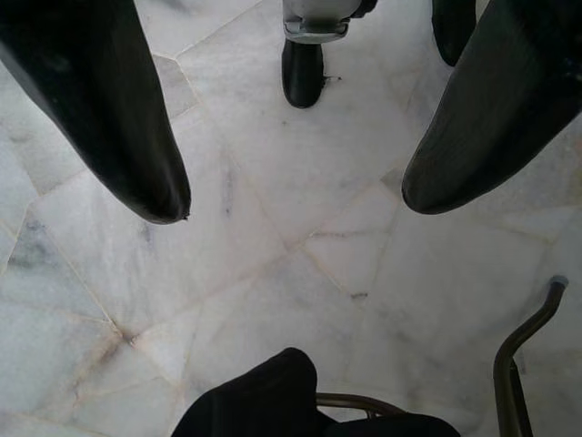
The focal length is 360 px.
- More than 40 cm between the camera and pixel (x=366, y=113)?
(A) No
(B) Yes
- (B) Yes
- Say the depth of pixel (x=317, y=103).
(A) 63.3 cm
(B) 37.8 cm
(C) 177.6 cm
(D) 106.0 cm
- (A) 63.3 cm
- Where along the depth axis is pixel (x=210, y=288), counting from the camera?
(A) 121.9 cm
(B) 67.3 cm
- (B) 67.3 cm
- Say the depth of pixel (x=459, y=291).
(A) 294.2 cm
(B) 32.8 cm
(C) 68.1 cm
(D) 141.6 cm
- (C) 68.1 cm
